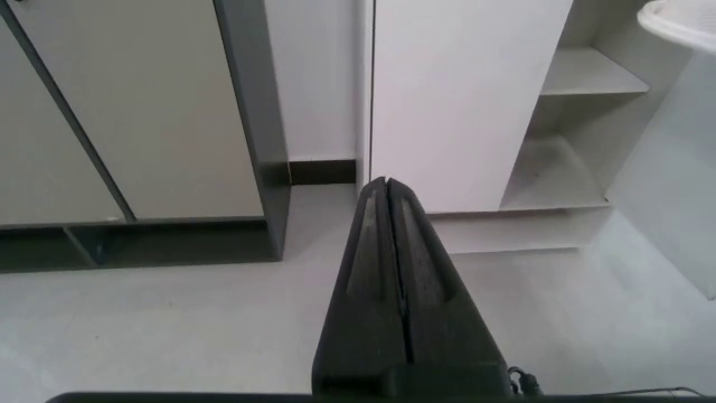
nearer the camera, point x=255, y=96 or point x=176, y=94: point x=176, y=94
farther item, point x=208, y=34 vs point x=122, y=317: point x=122, y=317
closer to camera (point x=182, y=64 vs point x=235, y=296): point x=182, y=64
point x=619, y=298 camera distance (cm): 79
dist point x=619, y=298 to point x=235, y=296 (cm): 83
